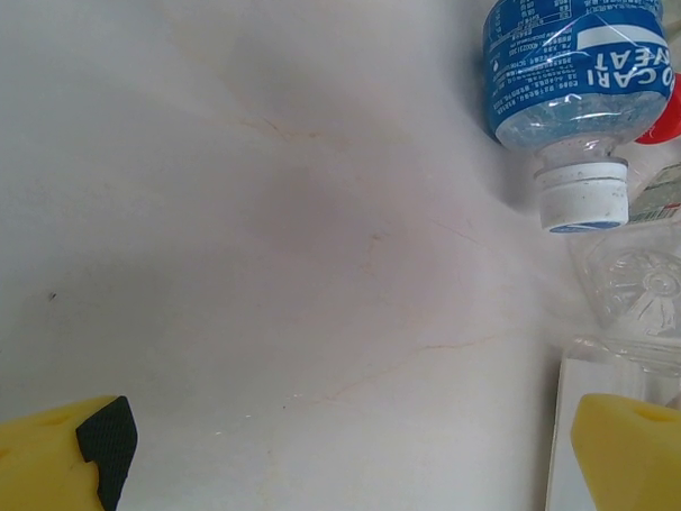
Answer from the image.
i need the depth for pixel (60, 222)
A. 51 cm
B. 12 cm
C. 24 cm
B.
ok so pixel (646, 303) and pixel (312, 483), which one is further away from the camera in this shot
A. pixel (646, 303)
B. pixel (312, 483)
A.
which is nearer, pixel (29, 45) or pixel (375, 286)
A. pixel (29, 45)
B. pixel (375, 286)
A.
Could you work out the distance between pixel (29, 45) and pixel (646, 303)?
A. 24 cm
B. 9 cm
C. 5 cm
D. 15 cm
A.
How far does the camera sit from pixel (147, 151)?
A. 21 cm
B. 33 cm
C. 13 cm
C.
